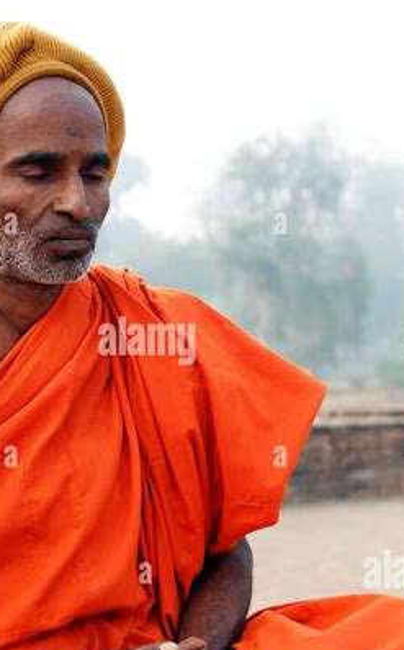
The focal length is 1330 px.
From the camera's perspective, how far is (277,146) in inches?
2181

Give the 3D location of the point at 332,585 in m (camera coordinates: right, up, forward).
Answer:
(0.79, -1.58, 8.06)

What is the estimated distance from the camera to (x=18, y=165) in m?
2.55

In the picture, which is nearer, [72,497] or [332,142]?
[72,497]

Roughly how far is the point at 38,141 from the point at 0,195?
0.41ft

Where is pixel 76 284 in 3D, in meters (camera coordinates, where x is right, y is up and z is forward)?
(-0.26, 0.08, 2.77)

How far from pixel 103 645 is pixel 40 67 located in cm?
113

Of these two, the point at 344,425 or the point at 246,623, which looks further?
the point at 344,425

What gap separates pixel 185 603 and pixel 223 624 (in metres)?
0.10

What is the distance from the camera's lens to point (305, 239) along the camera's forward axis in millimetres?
50106

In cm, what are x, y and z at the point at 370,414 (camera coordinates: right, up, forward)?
(217, -115, 1727)

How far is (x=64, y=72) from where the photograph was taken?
2652 mm

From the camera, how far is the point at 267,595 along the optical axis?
304 inches

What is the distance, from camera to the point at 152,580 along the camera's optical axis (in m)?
2.65

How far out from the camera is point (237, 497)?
2.73m

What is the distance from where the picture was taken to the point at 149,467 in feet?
8.79

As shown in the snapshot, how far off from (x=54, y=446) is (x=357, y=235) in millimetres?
59345

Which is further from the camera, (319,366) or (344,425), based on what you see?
(319,366)

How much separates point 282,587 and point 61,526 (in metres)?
5.72

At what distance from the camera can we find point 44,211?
2531 millimetres

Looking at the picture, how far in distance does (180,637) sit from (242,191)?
5342 centimetres

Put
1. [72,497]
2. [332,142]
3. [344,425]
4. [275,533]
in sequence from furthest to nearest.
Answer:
[332,142] → [344,425] → [275,533] → [72,497]

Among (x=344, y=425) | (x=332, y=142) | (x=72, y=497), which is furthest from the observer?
(x=332, y=142)
